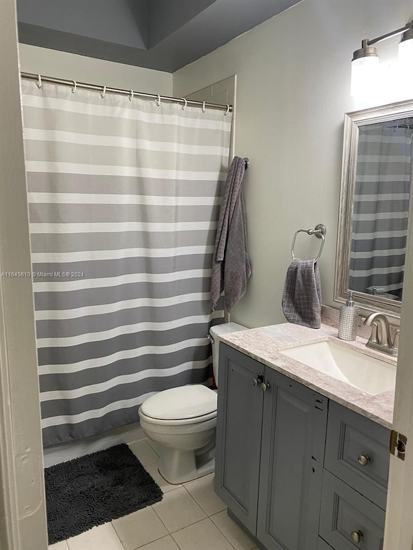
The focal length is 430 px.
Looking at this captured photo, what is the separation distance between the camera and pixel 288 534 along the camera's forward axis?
1567 millimetres

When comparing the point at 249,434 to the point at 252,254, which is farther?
the point at 252,254

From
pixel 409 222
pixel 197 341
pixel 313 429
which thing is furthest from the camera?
pixel 197 341

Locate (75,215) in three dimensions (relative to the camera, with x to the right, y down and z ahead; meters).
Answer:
(-0.65, -0.30, 2.17)

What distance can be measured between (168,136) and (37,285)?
3.46 feet

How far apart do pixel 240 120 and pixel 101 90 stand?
30.8 inches

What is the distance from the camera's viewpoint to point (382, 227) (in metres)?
1.76

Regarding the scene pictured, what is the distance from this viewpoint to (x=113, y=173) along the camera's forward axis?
2244mm

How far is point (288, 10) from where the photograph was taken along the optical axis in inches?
81.0

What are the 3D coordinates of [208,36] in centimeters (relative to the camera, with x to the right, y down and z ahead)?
(1, -130, 236)

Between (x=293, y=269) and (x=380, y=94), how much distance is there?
2.64ft

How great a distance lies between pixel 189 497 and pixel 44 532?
1.73m

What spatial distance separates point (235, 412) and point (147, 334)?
857 millimetres

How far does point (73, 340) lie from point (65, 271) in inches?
14.3

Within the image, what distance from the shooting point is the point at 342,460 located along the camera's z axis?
1.34 m

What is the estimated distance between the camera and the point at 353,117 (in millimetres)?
1803

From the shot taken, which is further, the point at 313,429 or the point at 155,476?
the point at 155,476

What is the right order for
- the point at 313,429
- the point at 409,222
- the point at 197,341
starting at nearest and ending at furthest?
the point at 409,222 → the point at 313,429 → the point at 197,341

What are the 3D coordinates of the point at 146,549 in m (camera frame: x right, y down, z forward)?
(-0.25, 1.15, 1.82)

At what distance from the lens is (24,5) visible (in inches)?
86.0

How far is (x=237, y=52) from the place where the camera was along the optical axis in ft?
7.88

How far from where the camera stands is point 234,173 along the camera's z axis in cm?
242

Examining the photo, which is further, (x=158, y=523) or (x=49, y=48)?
(x=49, y=48)
